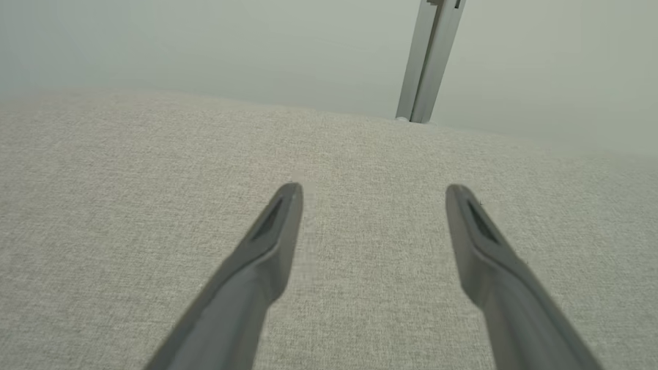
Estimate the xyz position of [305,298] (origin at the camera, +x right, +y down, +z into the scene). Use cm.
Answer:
(-1.3, 6.5, 20.8)

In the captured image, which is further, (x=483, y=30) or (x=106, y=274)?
(x=483, y=30)

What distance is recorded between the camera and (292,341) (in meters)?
0.189

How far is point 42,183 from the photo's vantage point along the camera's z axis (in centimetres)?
26.9

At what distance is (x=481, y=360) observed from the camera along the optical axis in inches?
7.33

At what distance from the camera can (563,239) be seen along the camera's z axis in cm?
26.4

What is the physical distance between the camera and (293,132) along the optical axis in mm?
366

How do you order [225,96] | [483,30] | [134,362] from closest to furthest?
[134,362] → [483,30] → [225,96]

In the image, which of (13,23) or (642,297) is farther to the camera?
(13,23)

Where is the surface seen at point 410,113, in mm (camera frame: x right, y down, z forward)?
(174, -151, 736)

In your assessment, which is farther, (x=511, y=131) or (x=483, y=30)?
(x=511, y=131)

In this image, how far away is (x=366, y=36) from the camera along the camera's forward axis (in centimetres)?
64.4

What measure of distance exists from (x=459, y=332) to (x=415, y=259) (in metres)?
0.054

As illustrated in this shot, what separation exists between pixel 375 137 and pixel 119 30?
0.552 meters

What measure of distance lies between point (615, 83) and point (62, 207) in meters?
0.911

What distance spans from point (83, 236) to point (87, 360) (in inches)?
3.38

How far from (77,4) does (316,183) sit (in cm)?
62.5

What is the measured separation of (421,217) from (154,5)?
0.616m

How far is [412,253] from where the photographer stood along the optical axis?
24.1cm

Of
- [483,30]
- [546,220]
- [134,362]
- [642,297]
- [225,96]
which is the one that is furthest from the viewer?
[225,96]

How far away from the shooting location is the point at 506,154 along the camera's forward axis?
37.7 centimetres

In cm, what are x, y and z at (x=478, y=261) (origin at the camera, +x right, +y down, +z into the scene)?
(3.4, 1.7, 7.7)

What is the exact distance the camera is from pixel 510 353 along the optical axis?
63mm
